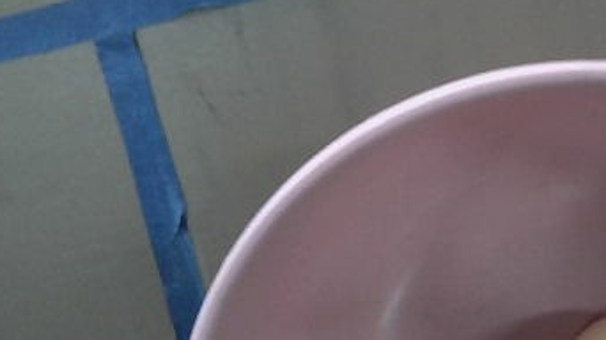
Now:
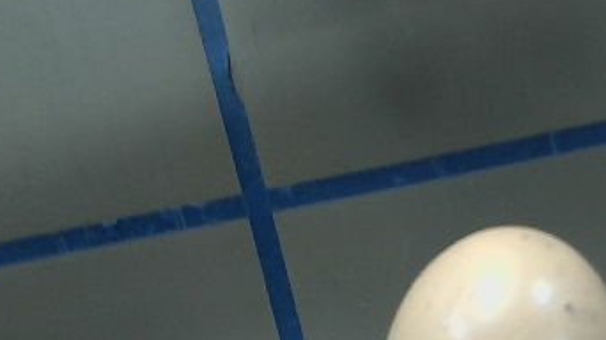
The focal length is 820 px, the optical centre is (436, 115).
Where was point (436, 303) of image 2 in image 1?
moved
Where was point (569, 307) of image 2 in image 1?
moved
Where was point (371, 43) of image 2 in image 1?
out of view
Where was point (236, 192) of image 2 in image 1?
out of view
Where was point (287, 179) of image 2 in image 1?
out of view
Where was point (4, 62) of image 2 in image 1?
out of view
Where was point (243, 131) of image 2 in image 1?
out of view
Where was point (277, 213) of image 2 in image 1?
out of view
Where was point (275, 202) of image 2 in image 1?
out of view
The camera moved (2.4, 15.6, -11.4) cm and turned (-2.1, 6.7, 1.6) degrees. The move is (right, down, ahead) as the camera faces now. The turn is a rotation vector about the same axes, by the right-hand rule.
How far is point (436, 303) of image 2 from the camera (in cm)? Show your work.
Match in image 1: it moved, so can't triangulate
Depth ≈ 13.0 cm
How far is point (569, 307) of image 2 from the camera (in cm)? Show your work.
Match in image 1: it moved, so can't triangulate
Depth ≈ 12.6 cm
